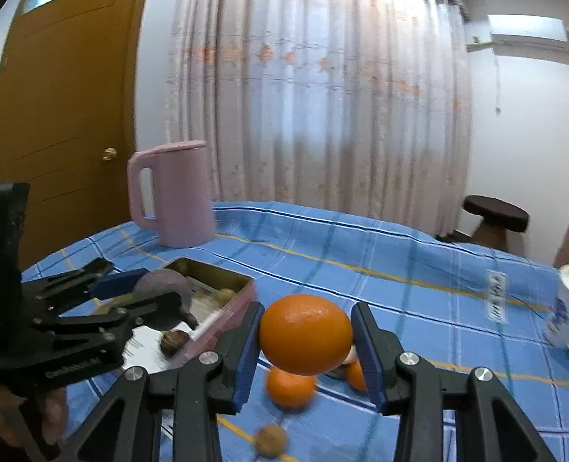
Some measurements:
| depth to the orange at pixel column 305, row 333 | 0.091 metres |
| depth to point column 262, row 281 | 0.397 metres |
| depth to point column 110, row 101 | 0.848 metres |
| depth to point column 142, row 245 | 0.523 metres |
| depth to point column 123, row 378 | 0.061 metres |
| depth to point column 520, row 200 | 1.580 metres |
